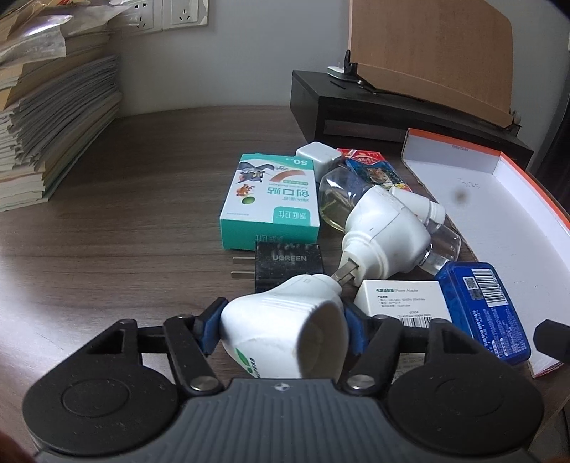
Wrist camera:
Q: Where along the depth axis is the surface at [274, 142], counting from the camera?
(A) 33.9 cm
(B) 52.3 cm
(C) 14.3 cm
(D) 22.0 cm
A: A
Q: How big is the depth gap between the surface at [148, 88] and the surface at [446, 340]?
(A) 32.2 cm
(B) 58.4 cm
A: A
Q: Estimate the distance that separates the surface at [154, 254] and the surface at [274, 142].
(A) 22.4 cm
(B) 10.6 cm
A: A
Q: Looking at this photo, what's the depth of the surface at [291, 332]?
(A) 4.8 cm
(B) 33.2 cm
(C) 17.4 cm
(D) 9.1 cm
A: D
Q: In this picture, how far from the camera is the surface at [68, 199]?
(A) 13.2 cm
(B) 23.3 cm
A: B
